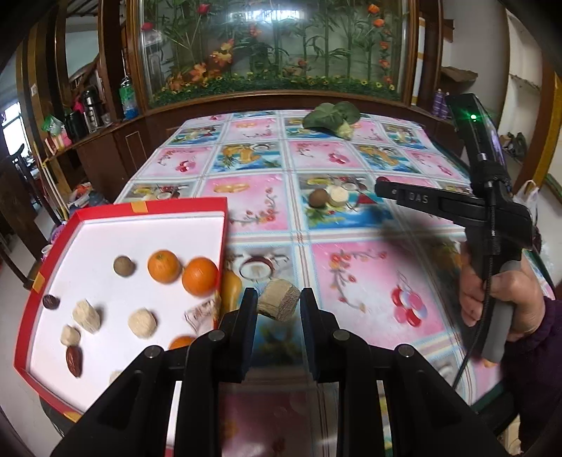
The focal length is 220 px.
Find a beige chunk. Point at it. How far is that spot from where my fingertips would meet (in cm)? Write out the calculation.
Where the fingertips would meet: at (278, 294), depth ≈ 13.1 cm
Beige chunk: at (278, 300), depth ≈ 11.2 cm
Ahead = object depth − fingertip depth = 11.2 − 13.1 = -1.9 cm
Right of the fingertips ≈ 0.0 cm
Down from the fingertips ≈ -0.2 cm
Straight-line distance = √(ahead² + right² + down²) = √((-1.9)² + 0.0² + (-0.2)²) = 1.9 cm
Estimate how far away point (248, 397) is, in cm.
12.7
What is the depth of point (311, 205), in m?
0.281
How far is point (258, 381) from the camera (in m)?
0.137
